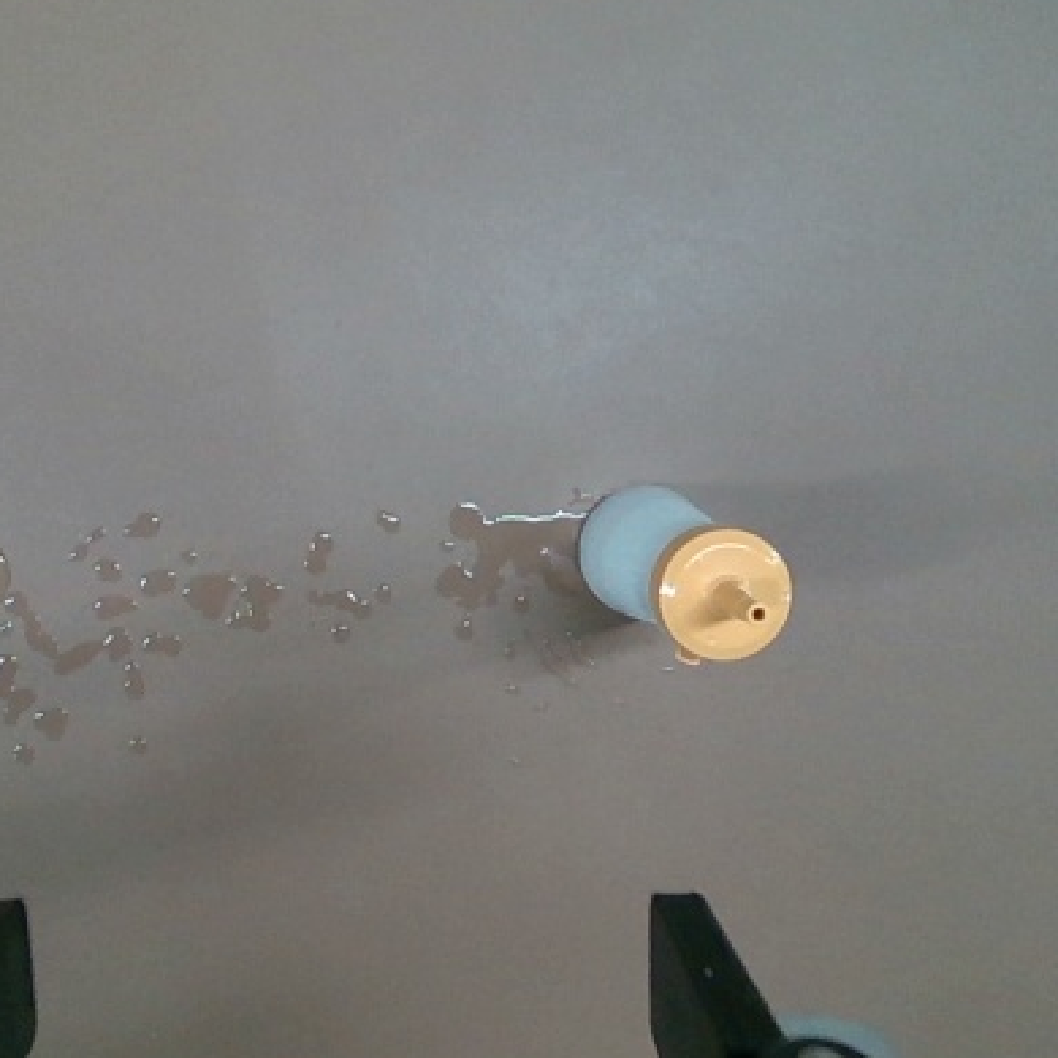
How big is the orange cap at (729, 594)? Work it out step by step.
Actual span ≈ 5.4 cm
Endpoints: (655, 594), (790, 594)
Span in the image = 790 - 655 = 135 px
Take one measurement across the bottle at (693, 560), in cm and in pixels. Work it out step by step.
Actual span ≈ 4.6 cm
Endpoints: (650, 620), (717, 528)
Span in the image = √((717 - 650)² + (620 - 528)²) = 114 px
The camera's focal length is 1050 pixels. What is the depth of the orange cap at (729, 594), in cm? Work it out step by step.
Distance = focal length · actual span / span in the image = 1050 · 5.4 / 135 = 42.0 cm
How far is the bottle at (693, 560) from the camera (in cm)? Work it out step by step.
Distance = focal length · actual span / span in the image = 1050 · 4.6 / 114 = 42.4 cm
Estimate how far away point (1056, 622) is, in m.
0.578
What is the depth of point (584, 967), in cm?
59.9
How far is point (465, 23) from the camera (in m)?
0.551
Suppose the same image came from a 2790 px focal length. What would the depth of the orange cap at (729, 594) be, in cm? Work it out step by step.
Distance = focal length · actual span / span in the image = 2790 · 5.4 / 135 = 111.6 cm
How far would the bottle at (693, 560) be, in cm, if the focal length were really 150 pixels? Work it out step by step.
Distance = focal length · actual span / span in the image = 150 · 4.6 / 114 = 6.1 cm
